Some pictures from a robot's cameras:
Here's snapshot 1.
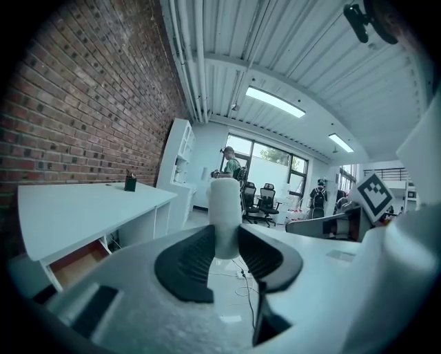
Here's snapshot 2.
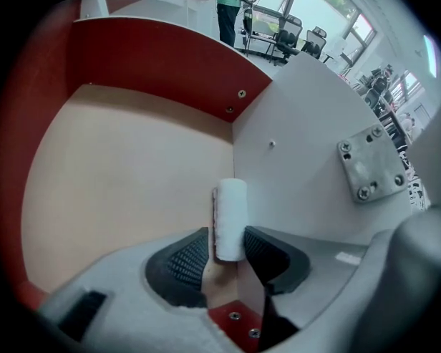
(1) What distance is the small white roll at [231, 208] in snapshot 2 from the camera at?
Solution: 0.10m
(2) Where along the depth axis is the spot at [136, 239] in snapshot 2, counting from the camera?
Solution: 0.09m
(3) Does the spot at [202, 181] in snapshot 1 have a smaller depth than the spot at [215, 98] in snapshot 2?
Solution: No
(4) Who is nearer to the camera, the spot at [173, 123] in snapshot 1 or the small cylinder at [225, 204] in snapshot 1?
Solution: The small cylinder at [225, 204] in snapshot 1
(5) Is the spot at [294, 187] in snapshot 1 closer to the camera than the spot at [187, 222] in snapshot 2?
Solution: No
